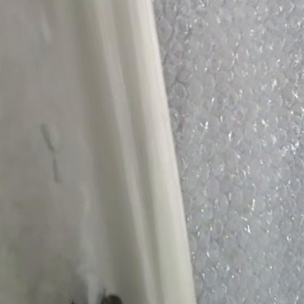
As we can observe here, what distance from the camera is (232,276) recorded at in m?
0.214

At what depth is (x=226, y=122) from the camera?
19.9cm

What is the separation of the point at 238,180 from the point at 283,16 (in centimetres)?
8.5

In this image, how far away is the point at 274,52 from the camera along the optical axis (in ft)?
0.713

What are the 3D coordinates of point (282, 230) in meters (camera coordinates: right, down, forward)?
(0.067, 0.036, 0.237)

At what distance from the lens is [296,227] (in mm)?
244

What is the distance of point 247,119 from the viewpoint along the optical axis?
209mm

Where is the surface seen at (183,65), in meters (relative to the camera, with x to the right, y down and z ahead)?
(0.013, -0.036, 0.178)

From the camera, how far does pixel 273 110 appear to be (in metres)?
0.221

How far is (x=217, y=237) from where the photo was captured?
0.670 ft

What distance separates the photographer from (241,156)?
0.208m
